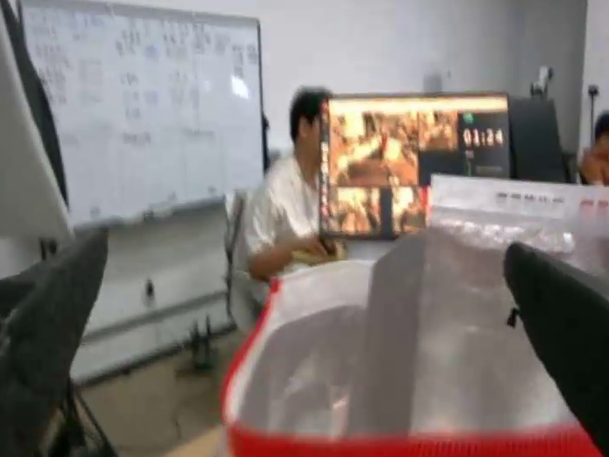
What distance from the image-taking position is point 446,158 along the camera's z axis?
4.660ft

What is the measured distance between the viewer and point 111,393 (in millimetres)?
2579

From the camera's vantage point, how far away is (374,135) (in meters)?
1.432

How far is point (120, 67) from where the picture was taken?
8.105ft

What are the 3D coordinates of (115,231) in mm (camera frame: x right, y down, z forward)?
(-1219, 10, 2618)

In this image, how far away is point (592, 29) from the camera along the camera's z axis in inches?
190.51

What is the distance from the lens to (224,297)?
3214 mm

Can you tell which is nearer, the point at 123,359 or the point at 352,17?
the point at 123,359

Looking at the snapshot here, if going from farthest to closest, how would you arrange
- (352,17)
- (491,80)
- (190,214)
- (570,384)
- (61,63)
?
(491,80) > (352,17) > (190,214) > (61,63) > (570,384)

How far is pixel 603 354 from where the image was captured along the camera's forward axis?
3.26 inches

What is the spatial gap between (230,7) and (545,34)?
4.080 m

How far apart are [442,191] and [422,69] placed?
429.3 cm

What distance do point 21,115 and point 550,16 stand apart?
5697 mm

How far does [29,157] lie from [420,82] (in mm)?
3879

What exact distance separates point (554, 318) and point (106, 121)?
270.2 centimetres

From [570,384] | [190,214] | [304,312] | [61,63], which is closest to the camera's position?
[570,384]

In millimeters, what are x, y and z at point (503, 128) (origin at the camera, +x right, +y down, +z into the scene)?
(646, -245, 1426)

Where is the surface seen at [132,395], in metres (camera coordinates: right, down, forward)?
(-1.097, 0.800, 2.584)

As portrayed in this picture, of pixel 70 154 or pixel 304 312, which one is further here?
pixel 70 154

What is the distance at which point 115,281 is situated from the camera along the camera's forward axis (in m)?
2.654

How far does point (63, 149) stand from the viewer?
229.0 centimetres

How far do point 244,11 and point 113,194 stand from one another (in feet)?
4.568
